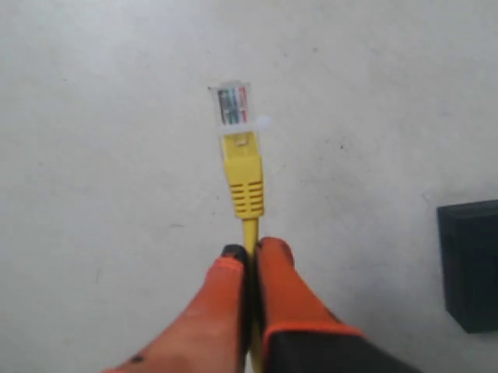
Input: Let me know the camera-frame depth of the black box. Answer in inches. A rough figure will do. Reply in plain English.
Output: The depth is 6 in.
